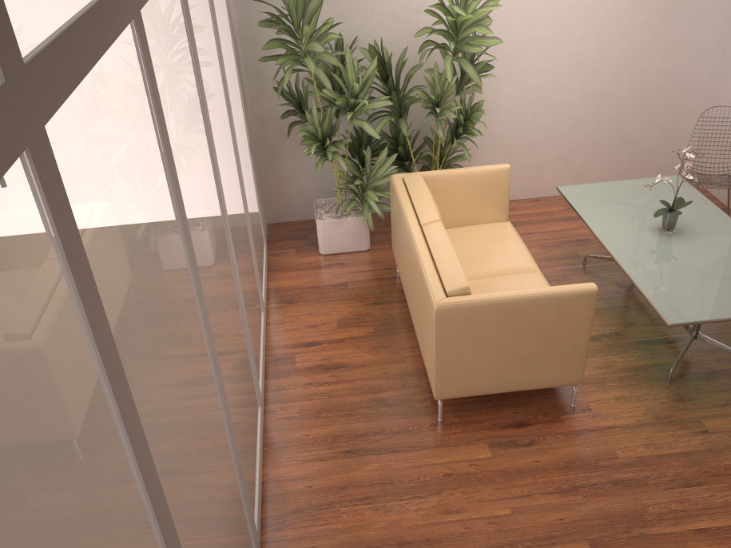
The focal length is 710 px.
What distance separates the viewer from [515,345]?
378 cm

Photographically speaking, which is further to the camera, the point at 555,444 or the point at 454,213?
the point at 454,213

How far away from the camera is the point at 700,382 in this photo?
165 inches

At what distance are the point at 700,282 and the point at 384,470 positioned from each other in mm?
2122

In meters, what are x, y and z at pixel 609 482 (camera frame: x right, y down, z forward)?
(1.25, 1.07, 3.53)

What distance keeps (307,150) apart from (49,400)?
14.4 feet

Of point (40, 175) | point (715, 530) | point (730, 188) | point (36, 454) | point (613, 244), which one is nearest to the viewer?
point (36, 454)

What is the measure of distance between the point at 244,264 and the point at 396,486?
1519 mm

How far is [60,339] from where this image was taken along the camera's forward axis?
1.16m

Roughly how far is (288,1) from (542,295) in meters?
2.81

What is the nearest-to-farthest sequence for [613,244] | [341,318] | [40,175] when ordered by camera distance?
[40,175]
[613,244]
[341,318]

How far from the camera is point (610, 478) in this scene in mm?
3562

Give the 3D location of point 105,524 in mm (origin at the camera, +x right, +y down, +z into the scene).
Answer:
(-478, 458, 1248)

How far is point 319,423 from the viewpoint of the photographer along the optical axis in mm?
4046

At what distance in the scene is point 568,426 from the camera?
12.8 feet

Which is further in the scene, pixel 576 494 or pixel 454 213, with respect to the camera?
pixel 454 213

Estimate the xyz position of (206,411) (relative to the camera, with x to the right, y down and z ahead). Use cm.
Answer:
(-54, 47, 237)

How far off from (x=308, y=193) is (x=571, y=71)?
2.41 metres

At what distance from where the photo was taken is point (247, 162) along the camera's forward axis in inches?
198

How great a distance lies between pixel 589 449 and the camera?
12.3 feet

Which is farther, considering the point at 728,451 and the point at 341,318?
the point at 341,318

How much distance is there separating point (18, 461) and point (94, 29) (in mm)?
1024

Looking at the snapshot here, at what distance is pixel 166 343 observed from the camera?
192 cm
